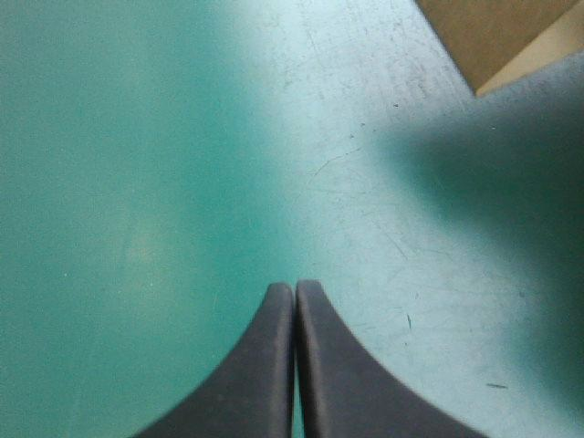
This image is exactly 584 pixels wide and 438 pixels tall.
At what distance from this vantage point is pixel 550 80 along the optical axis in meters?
0.332

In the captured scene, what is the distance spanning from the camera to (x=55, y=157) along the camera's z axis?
0.365 m

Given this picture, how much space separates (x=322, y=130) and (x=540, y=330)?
0.189 metres

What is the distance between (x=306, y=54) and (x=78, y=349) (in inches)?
11.10

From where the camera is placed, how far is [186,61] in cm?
40.8

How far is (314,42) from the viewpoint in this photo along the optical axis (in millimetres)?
396

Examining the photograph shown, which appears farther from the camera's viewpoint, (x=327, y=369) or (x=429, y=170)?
(x=429, y=170)

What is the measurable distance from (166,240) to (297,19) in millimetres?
240

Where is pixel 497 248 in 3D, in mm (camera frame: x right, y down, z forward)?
(123, 31, 268)

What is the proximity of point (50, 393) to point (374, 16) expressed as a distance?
0.373m

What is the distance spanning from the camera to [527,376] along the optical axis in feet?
0.753

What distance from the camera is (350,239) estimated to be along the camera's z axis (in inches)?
11.27

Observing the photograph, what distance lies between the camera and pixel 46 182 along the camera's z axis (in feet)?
1.154

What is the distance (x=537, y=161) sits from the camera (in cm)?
29.6

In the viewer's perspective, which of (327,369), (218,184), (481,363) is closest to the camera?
(327,369)

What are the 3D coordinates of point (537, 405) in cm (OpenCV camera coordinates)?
(12.1, 10.2, 22.2)

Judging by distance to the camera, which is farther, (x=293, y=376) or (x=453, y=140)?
(x=453, y=140)
